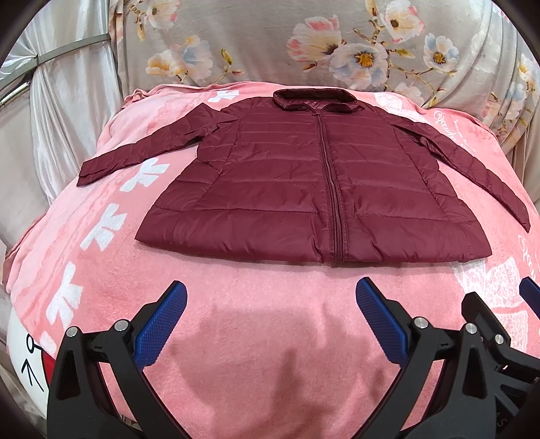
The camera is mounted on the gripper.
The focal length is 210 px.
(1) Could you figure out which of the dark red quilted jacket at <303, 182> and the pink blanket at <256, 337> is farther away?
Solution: dark red quilted jacket
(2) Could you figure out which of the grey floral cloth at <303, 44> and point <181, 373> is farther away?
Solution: grey floral cloth at <303, 44>
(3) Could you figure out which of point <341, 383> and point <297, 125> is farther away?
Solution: point <297, 125>
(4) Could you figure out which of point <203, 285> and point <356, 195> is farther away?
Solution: point <356, 195>
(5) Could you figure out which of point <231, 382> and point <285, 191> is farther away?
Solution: point <285, 191>
